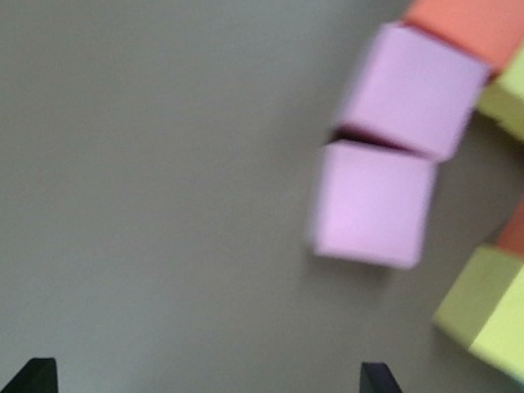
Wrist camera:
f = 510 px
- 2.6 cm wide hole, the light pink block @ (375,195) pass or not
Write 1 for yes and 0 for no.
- 0
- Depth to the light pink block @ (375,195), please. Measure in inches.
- About 11.5 in.
